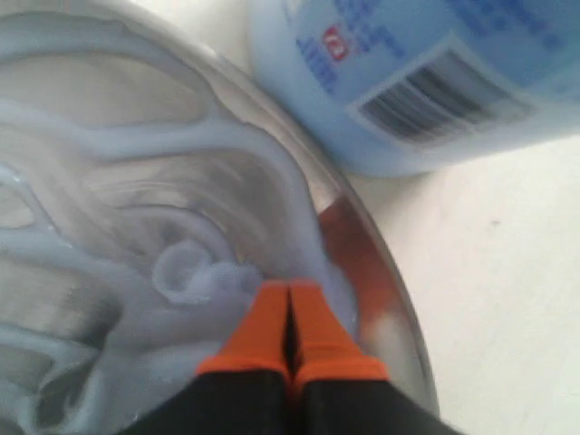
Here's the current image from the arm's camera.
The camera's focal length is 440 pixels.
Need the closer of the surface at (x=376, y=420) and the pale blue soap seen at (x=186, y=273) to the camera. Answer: surface at (x=376, y=420)
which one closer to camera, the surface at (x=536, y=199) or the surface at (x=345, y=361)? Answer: surface at (x=345, y=361)
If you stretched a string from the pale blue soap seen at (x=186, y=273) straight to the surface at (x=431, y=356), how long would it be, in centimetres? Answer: 8.1
